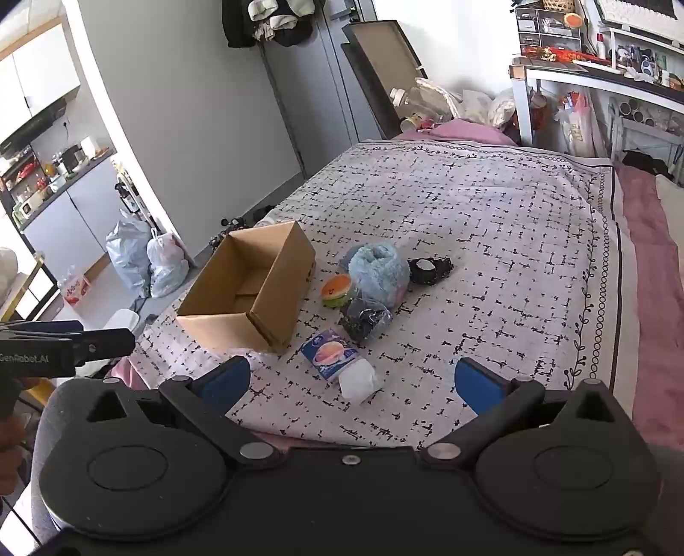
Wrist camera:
<question>Guess how far point (95, 273) is from the lens.</question>
<answer>From the lens, point (95, 273) is about 1.91 m away.</answer>
<question>Report the point-to-point distance between point (237, 205) and point (408, 382).</question>
<answer>Point (237, 205) and point (408, 382) sit about 1.57 m from each other.</answer>
<question>Which is closer to where the photo was taken from, point (408, 382) or point (331, 34)?</question>
<answer>Comparing point (408, 382) and point (331, 34), the smaller distance from the camera belongs to point (408, 382).</answer>
